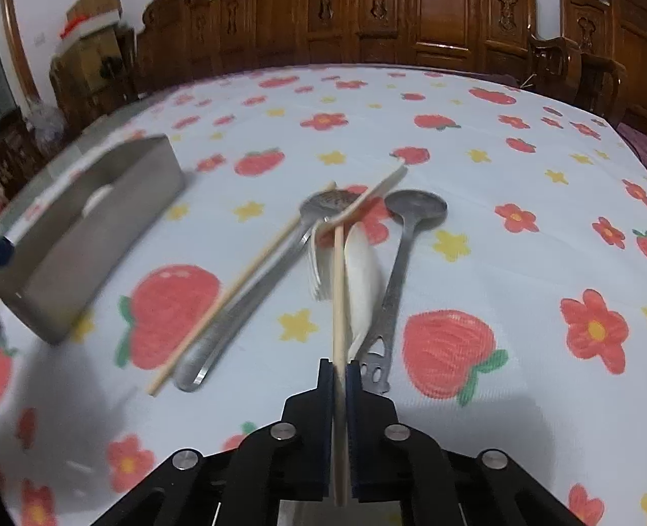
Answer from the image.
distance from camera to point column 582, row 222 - 18.6 centimeters
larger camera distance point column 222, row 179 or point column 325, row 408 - Point column 222, row 179
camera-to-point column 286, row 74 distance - 57.5 centimeters
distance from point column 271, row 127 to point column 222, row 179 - 11.7 centimeters
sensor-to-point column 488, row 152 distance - 26.2 centimeters
